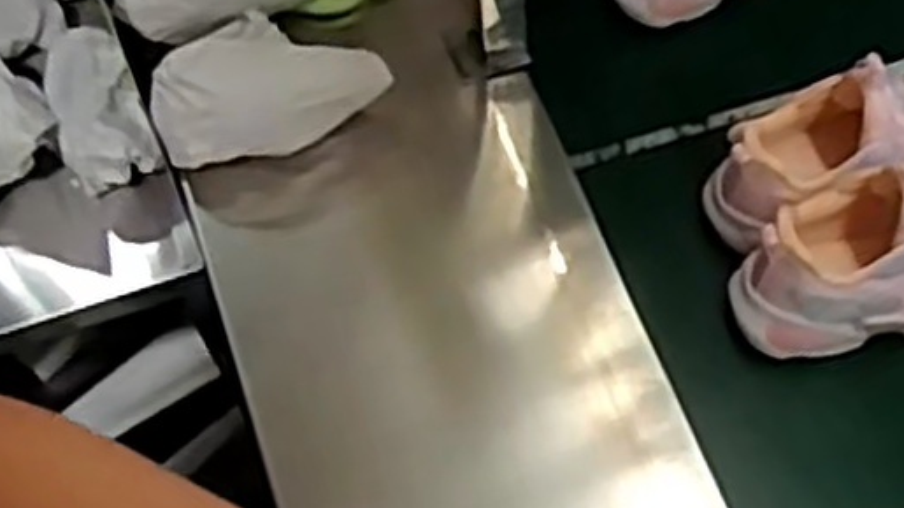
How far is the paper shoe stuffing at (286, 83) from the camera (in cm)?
78.0
